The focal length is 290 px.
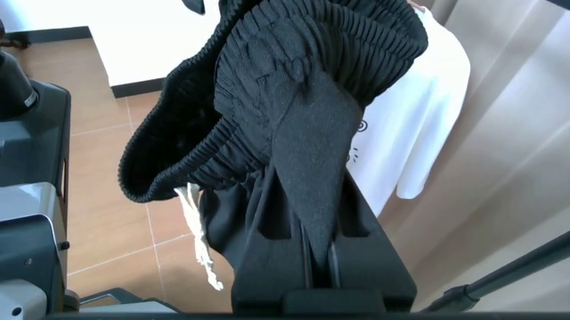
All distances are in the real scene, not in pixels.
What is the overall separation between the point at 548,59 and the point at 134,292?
132.2 centimetres

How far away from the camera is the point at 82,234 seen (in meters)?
1.163

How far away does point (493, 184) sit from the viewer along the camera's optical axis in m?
0.616

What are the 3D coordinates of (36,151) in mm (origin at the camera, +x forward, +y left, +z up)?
(375, 327, 11)

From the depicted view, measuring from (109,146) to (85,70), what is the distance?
0.700 meters

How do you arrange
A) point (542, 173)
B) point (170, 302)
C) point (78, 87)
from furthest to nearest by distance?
point (78, 87)
point (170, 302)
point (542, 173)

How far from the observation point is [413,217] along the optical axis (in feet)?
2.921

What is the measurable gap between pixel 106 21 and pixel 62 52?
757 millimetres

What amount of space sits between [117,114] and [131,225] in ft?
2.419

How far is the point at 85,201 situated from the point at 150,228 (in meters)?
0.328

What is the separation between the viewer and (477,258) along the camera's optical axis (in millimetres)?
729

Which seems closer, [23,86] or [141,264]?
[23,86]

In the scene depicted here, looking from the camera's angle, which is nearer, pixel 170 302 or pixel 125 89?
pixel 170 302

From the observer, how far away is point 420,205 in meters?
0.843

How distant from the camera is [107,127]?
154.8 cm

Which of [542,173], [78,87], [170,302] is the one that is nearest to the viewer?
[542,173]

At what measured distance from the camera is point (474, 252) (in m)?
0.733

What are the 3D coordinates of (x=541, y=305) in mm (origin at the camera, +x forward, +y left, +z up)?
(628, -582, -326)

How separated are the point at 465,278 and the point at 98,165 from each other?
1.564 m

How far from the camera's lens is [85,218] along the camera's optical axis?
1207 mm

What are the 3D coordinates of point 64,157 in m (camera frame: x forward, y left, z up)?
(0.396, 0.304, 0.003)

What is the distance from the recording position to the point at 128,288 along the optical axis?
3.480 ft

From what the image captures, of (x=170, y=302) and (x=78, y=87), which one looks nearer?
(x=170, y=302)
